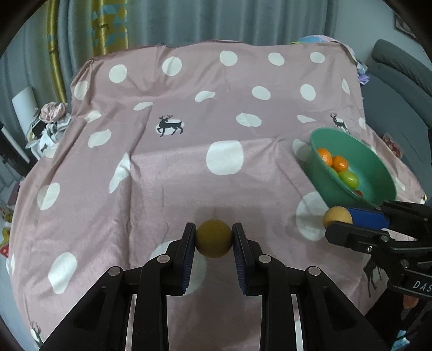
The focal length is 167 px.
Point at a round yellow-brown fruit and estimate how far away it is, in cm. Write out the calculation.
Pixel: (213, 238)
Edge pixels: (214, 218), (214, 258)
Span in pixels = 258 - 218 = 40 px
Actual span: about 2.7 cm
Depth = focal length * actual span / span in pixels = 167 * 2.7 / 40 = 11.3 cm
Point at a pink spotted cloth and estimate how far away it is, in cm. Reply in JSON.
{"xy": [161, 175], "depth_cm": 26.2}
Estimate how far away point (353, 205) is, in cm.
16.5
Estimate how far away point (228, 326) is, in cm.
12.9
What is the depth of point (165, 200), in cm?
23.7
